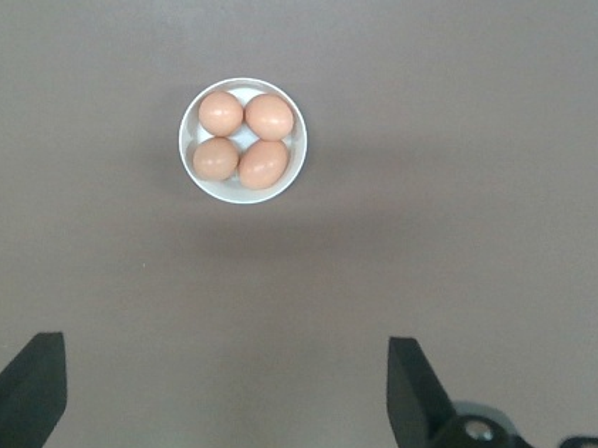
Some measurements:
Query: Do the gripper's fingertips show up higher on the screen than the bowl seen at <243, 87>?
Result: No.
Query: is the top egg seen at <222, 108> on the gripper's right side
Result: No.
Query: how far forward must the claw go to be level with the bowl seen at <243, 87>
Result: 38.8cm.
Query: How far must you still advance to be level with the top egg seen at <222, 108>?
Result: 34.9cm.
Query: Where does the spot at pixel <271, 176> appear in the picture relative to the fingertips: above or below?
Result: Above.
